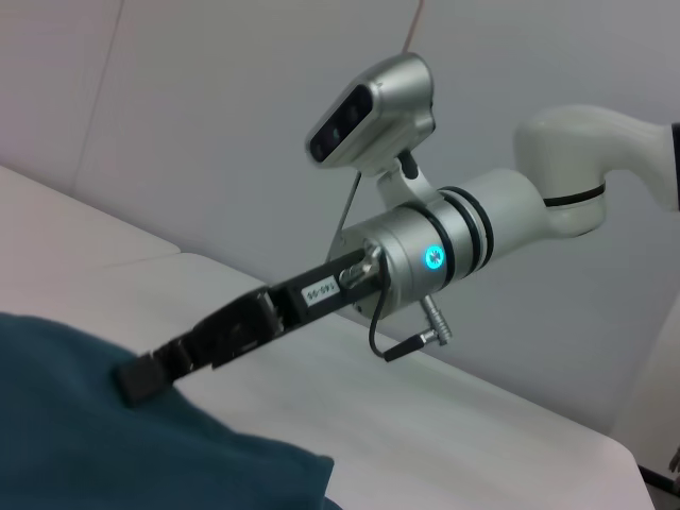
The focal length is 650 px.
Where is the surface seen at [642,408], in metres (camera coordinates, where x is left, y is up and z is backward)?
(-0.986, -0.477, -2.086)

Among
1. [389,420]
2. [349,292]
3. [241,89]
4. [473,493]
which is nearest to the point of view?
[349,292]

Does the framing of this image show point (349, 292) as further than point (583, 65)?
No

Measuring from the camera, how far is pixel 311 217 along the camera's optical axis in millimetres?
846

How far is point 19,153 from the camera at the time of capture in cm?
94.4

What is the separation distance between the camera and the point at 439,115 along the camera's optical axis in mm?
789

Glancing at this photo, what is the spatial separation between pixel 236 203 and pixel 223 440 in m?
0.487

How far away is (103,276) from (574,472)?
0.507 m

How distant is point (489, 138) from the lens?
0.777 m

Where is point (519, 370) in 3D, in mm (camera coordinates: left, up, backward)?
(-230, -137, -802)

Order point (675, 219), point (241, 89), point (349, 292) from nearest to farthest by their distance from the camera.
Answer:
point (349, 292) → point (675, 219) → point (241, 89)

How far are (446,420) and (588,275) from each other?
0.268 meters

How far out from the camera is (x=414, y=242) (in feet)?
1.371

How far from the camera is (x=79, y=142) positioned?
3.011 feet

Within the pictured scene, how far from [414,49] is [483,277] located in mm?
291

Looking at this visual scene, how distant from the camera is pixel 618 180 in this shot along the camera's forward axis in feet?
2.449

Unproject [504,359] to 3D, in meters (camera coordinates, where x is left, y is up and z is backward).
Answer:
(-0.212, -0.125, -0.805)

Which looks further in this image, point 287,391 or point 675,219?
point 675,219

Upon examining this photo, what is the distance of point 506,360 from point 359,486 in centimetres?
39.1

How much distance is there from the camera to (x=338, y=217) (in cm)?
83.8

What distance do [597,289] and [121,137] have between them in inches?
25.59

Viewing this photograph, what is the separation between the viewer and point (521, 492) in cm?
55.0

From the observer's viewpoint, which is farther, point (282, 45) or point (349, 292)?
point (282, 45)
